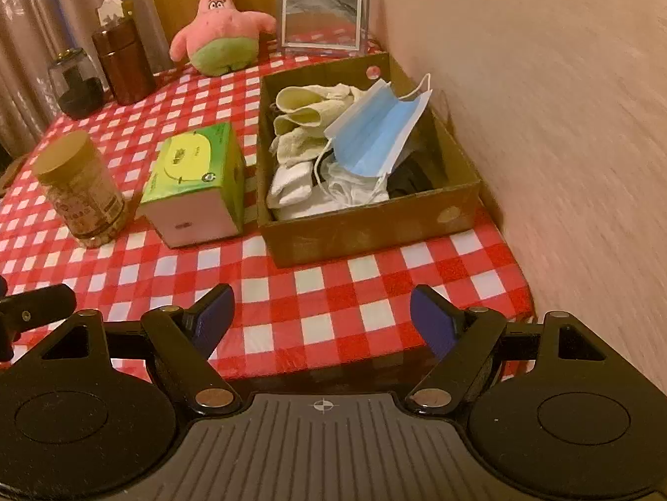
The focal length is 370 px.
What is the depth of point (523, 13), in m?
0.236
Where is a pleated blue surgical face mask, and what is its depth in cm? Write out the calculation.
Pixel: (368, 134)
Opposite edges: (353, 104), (409, 134)
Span in the image = √((409 - 353)² + (134 - 104)²) = 64 px
Real span ≈ 6.9 cm
Depth = focal length · real span / span in the image = 370 · 6.9 / 64 = 39.9 cm
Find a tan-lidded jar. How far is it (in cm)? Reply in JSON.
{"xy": [71, 170], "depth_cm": 37.6}
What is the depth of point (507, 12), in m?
0.258
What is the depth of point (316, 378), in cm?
30.3
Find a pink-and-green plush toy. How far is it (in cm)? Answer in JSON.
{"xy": [220, 42], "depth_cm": 69.8}
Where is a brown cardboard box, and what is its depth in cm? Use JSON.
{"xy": [440, 210], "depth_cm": 34.3}
